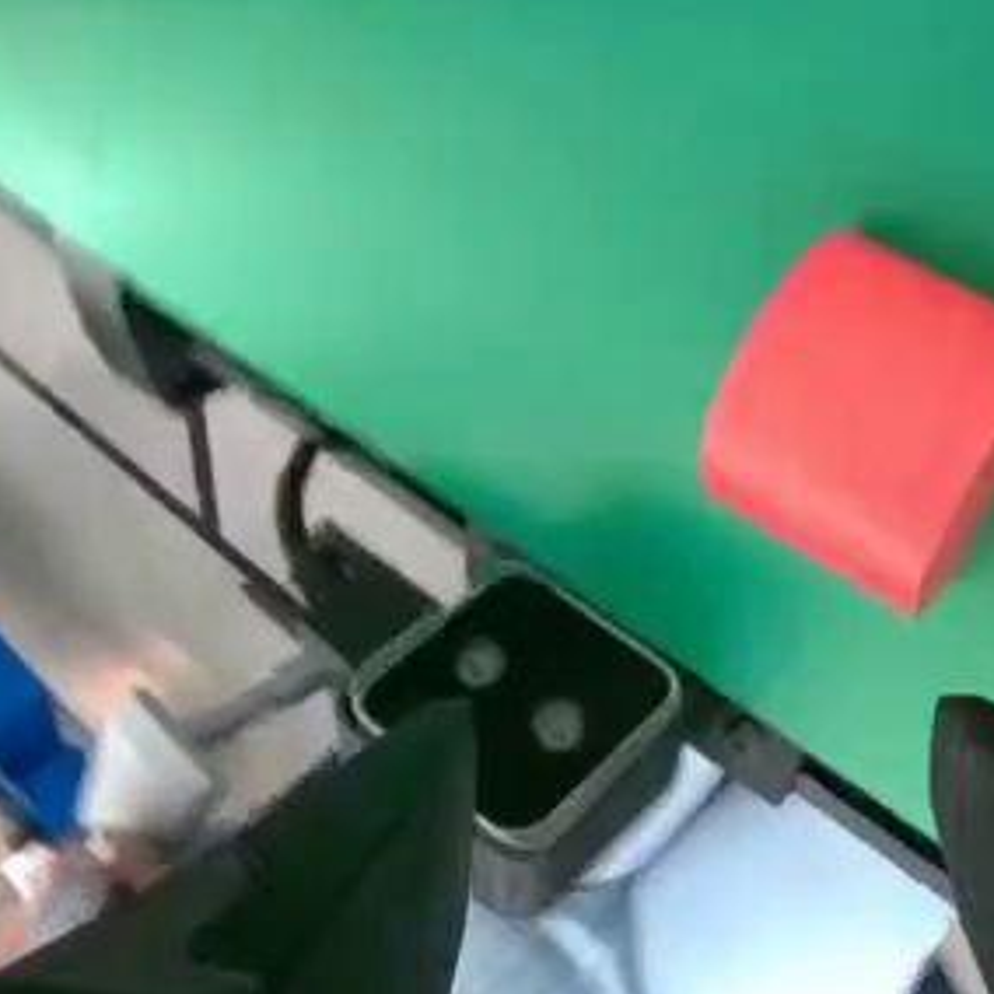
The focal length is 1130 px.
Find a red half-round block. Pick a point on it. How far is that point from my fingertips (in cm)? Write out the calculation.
Where the fingertips would meet: pixel (698, 743), depth: about 10.9 cm
Red half-round block: pixel (880, 414), depth: about 13.3 cm
Ahead = object depth - fingertip depth = 13.3 - 10.9 = 2.4 cm
Right of the fingertips: about 2.4 cm
Down from the fingertips: about -3.4 cm
Distance = sqrt(ahead^2 + right^2 + down^2) = sqrt(2.4^2 + 2.4^2 + (-3.4)^2) = 4.8 cm
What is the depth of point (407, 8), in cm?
17.9
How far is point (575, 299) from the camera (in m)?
0.189
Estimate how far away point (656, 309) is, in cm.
17.8
